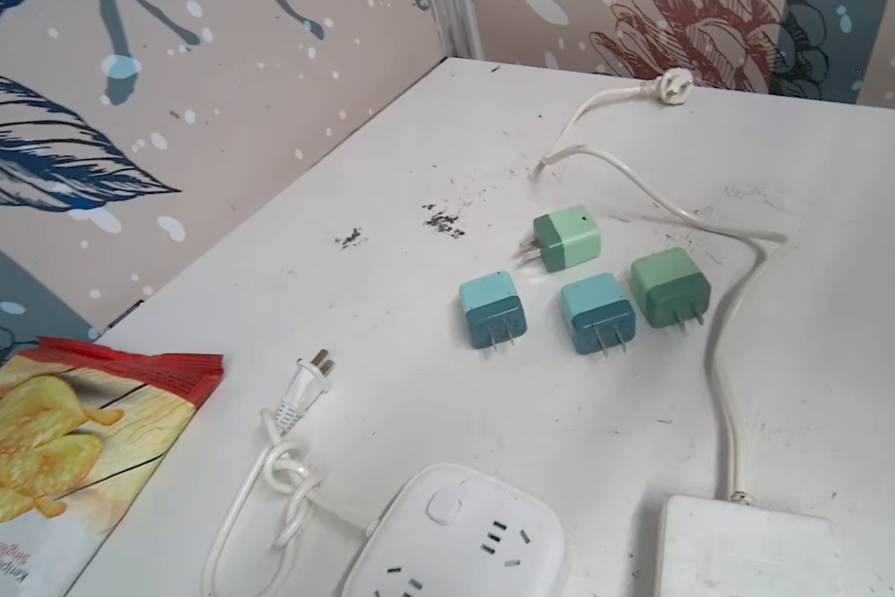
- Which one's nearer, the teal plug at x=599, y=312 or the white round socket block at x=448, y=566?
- the white round socket block
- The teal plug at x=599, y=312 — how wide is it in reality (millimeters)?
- about 43 millimeters
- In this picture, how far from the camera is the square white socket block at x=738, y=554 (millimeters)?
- about 232 millimeters
